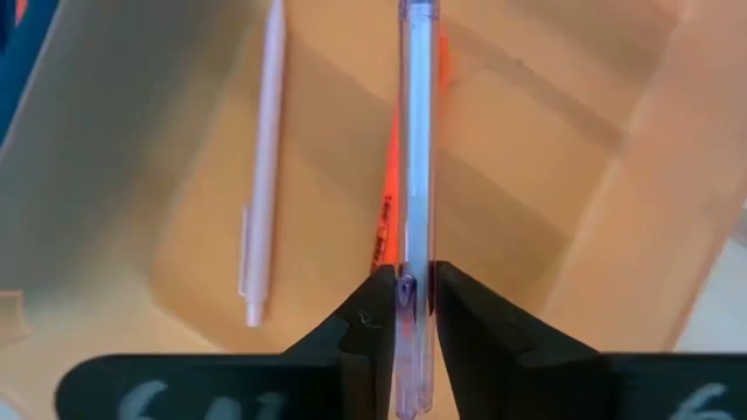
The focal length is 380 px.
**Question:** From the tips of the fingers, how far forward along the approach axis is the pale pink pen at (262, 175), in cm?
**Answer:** ~6.2 cm

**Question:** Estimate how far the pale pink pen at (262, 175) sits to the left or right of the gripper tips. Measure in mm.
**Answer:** left by 60 mm

